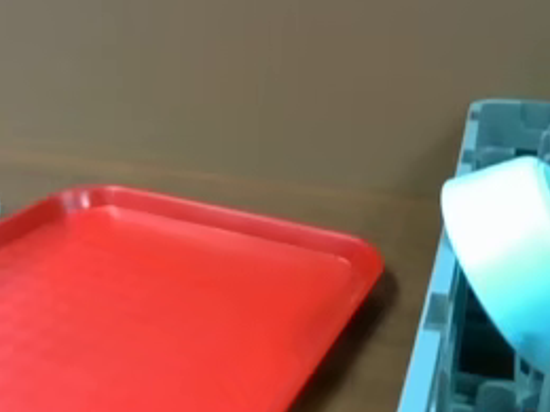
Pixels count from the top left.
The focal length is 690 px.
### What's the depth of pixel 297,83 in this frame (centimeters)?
Pixel 297,83 sits about 62.3 centimeters away.

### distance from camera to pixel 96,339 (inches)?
I'd estimate 17.2 inches.

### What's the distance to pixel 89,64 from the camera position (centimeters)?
It's about 68.7 centimeters away.

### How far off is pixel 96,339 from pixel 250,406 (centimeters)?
Roughly 11.9 centimeters in a straight line.

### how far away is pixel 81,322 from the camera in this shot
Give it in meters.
Roughly 0.456 meters.

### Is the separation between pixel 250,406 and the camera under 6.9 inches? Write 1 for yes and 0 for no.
0

